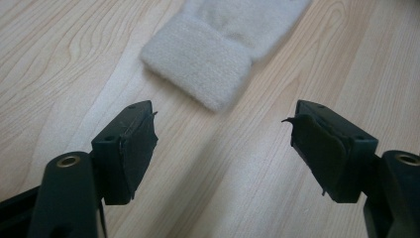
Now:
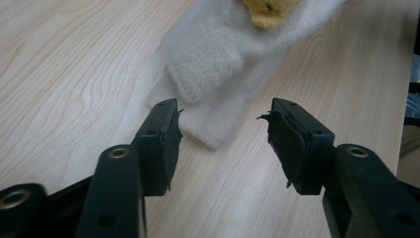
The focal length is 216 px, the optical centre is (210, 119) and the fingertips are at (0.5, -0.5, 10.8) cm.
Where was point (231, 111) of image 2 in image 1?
[234, 70]
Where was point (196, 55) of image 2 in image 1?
out of view
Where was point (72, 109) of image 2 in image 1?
[58, 60]
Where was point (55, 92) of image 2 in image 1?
[40, 41]
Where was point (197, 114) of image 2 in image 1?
[195, 70]
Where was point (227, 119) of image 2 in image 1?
[229, 78]
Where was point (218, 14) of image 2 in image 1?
out of view
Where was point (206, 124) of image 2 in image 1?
[205, 81]
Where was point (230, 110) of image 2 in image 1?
[232, 69]
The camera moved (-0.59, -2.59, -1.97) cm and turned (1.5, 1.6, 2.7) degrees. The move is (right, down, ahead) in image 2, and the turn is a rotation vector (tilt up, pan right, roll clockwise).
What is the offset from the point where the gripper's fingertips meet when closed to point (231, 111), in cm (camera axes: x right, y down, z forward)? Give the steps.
In image 1: (234, 70)
Lens distortion: small
With the camera's turn undone = (234, 70) rotated by (-1.5, -1.6, -2.7) degrees = (226, 75)
Parallax in y = 75 - 111 = -36 px
Pixels from centre = 75 - 119 = -44 px
Depth = (focal length · move down - pixels from centre · move ahead) / parallax = (216 · (-2.59) - (-44) · (-1.97)) / (-36) = (-559.44 - 86.68) / (-36) = -646.12 / (-36) = 17.9 cm
Right of the camera = (x - centre x) · depth / focal length = (231 - 210) · 17.9 / 216 = 1.7 cm
Down from the camera = (y - centre y) · depth / focal length = (111 - 119) · 17.9 / 216 = -0.7 cm
From the fingertips = (right, down, depth) - fingertips = (1.7, -0.7, 17.9) - (0.5, -0.5, 10.8) = (1.2, -0.2, 7.1) cm
Would closing now pinch that exact spot? no
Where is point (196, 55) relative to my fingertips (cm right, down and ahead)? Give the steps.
In image 1: out of view, so can't triangulate
Depth by eye ≈ 14.7 cm
Right of the camera = (x - centre x) · depth / focal length = (196 - 210) · 14.7 / 216 = -1.0 cm
Down from the camera = (y - centre y) · depth / focal length = (55 - 119) · 14.7 / 216 = -4.4 cm
From the fingertips = (right, down, depth) - fingertips = (-1.0, -4.4, 14.7) - (0.5, -0.5, 10.8) = (-1.5, -3.9, 3.9) cm
Would closing now pinch that exact spot? no
